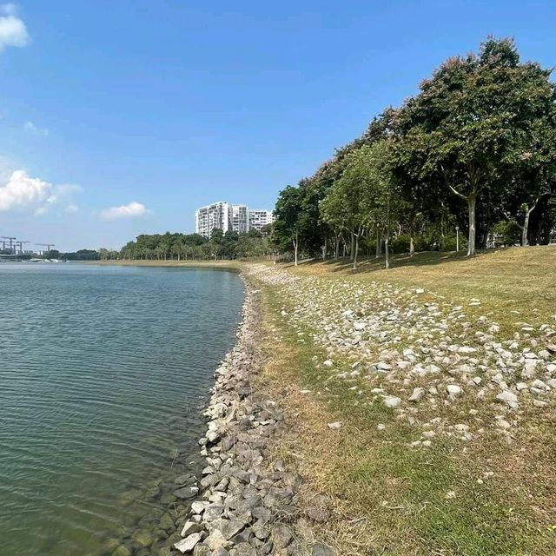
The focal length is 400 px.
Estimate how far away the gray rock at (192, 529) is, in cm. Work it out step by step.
Edge pixels: (181, 534), (201, 526)
Actual span ≈ 35.8 cm
Apparent span = sqrt((201 - 181)^2 + (534 - 526)^2) = 22 px
Depth = focal length * actual span / apparent span = 400 * 35.8 / 22 = 650.9 cm
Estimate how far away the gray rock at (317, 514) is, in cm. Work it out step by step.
Edge pixels: (305, 509), (328, 519)
Actual span ≈ 39.0 cm
Apparent span = sqrt((328 - 305)^2 + (519 - 509)^2) = 25 px
Depth = focal length * actual span / apparent span = 400 * 39.0 / 25 = 624.0 cm
